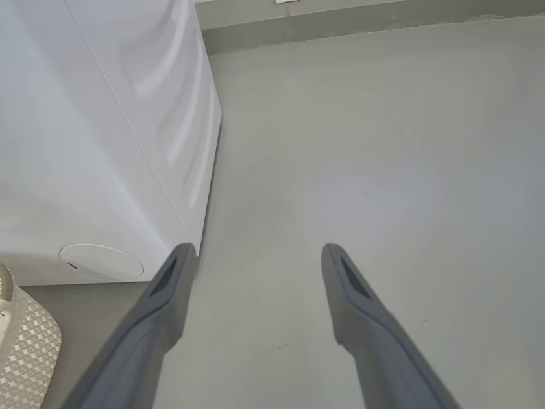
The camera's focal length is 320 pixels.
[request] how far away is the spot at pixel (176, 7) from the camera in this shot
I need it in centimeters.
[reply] The estimated depth of the spot at pixel (176, 7) from the camera is 44.8 cm.
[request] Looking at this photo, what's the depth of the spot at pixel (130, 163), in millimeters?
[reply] Looking through the camera, the spot at pixel (130, 163) is about 299 mm away.
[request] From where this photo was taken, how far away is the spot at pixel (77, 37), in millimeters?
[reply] The camera is separated from the spot at pixel (77, 37) by 227 mm.
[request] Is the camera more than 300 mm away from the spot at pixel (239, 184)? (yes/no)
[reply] yes
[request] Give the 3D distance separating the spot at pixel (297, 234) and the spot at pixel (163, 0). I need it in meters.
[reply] The distance from the spot at pixel (297, 234) to the spot at pixel (163, 0) is 0.376 m.
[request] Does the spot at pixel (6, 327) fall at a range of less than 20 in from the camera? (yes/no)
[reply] yes
